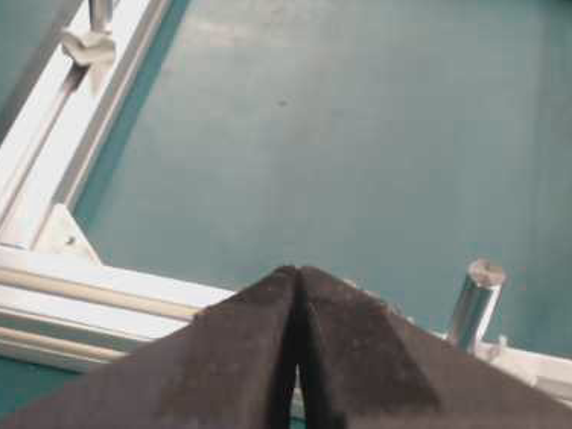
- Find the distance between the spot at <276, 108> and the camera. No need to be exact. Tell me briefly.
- 476 millimetres from the camera.
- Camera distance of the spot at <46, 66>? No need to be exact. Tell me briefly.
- Estimated at 484 millimetres.
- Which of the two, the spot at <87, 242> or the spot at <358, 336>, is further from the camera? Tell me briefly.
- That would be the spot at <87, 242>.
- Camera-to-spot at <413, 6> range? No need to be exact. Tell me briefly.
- Around 549 millimetres.
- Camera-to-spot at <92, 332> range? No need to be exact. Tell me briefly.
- 345 millimetres.
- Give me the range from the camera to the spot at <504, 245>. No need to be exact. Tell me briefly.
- The spot at <504, 245> sits about 426 millimetres away.
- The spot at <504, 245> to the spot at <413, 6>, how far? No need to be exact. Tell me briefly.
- Approximately 180 millimetres.
